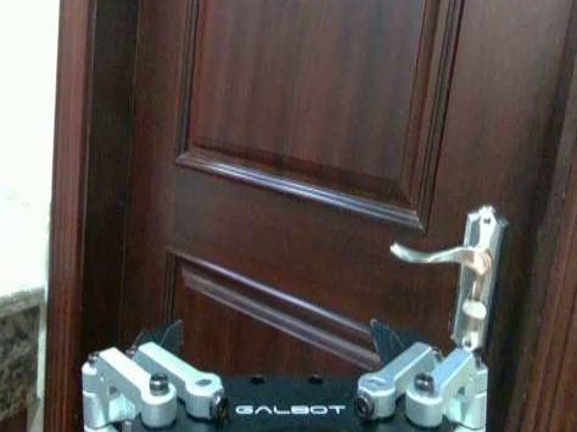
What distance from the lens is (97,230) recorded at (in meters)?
0.732

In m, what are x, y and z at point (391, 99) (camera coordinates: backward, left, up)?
(-0.567, -0.145, 0.124)

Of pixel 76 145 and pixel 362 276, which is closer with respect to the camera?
pixel 362 276

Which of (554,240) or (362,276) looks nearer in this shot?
(554,240)

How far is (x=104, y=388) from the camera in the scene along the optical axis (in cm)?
13.8

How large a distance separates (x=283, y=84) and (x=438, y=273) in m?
0.312

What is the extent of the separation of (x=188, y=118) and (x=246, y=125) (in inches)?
4.85

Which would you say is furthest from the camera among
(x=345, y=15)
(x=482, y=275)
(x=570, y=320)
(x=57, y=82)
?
(x=57, y=82)

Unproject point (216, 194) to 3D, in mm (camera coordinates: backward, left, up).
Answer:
(-696, 128, 30)

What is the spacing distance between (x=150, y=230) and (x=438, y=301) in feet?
1.703

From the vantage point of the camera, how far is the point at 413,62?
21.74 inches

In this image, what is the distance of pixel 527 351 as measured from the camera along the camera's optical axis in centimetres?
43.2

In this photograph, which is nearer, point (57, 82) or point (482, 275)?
point (482, 275)

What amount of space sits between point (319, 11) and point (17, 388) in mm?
769

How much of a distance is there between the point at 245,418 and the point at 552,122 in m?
0.454

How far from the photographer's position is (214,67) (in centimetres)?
68.0

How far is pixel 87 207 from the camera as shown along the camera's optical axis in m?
0.703

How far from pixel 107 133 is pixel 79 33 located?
138 mm

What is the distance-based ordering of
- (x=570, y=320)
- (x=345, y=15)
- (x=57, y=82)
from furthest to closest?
(x=57, y=82) → (x=345, y=15) → (x=570, y=320)

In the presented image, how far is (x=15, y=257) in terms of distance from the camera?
0.757 m

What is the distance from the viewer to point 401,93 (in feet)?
1.840

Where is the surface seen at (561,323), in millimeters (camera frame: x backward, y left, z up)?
(-412, -269, -79)

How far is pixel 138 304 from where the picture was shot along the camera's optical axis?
784 millimetres
